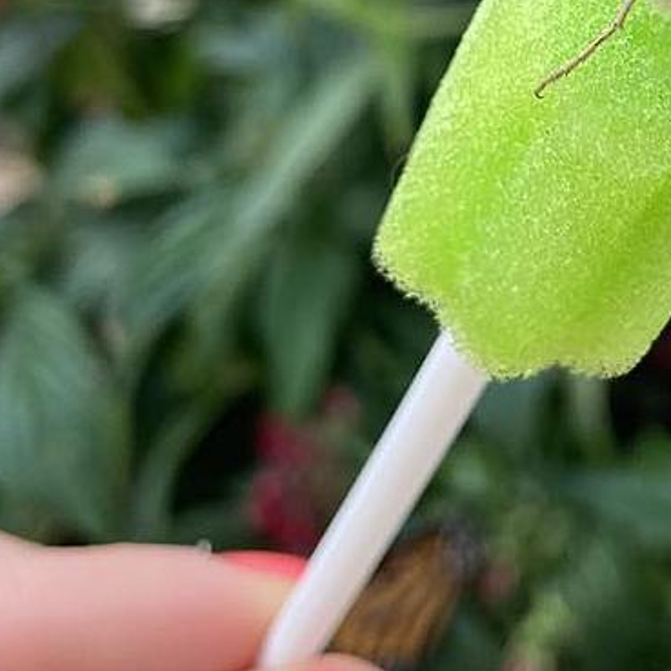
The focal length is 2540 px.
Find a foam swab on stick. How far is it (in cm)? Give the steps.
Position in the image: (540, 224)
Edges: (273, 666), (666, 11)
Apparent span = sqrt((666 - 273)**2 + (666 - 11)**2) = 764 px
Real span ~ 5.2 cm
Distance = focal length * real span / apparent span = 2540 * 5.2 / 764 = 17.3 cm
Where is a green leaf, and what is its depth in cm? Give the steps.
Position in the image: (280, 182)
Edges: (197, 320), (364, 55)
Apparent span = sqrt((364 - 197)**2 + (320 - 55)**2) = 313 px
Real span ~ 4.3 cm
Distance = focal length * real span / apparent span = 2540 * 4.3 / 313 = 34.9 cm
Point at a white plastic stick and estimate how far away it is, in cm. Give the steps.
Position in the image: (375, 504)
Edges: (280, 664), (462, 359)
Apparent span = sqrt((462 - 280)**2 + (664 - 359)**2) = 355 px
Real span ~ 2.5 cm
Distance = focal length * real span / apparent span = 2540 * 2.5 / 355 = 17.9 cm
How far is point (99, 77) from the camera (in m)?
0.41
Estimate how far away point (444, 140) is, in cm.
17.8
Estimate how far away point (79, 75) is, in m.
0.41
